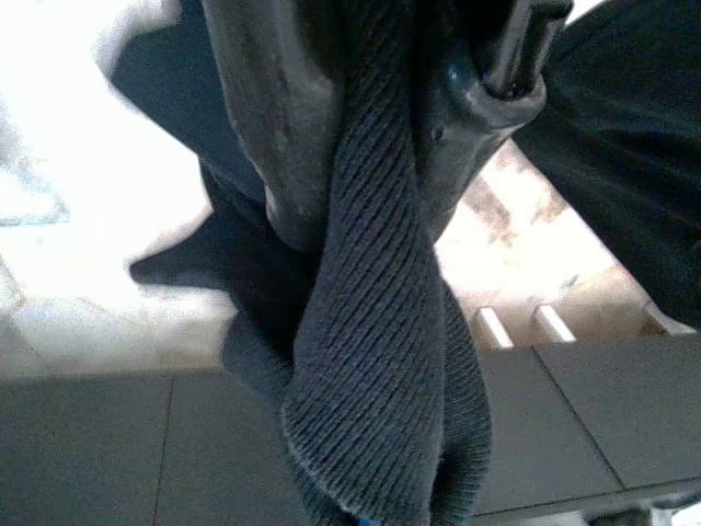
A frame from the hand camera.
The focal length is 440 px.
- Depth estimate for the spot at x=82, y=299, please. Give it in centimetres. A rough figure will do.
- 95cm
- What is the distance between the spot at x=49, y=256 and the spot at x=165, y=426, measured point to point? Give it in centimetres. A rough figure will do.
- 48cm
- depth of the spot at x=552, y=253
Give it in centimetres. A rough figure will do.
- 118cm
- Estimate the true distance between the spot at x=56, y=153 and the spot at x=552, y=253. Give it in centimetres. A rough figure will do.
- 116cm
- For the spot at x=49, y=256 and the spot at x=165, y=426, how much farther from the camera is the first? Give it in centimetres. A rough figure will do.
- 23cm
- What's the z-distance of the spot at x=356, y=262 from the camera? Give it in centimetres. A rough figure will do.
- 6cm
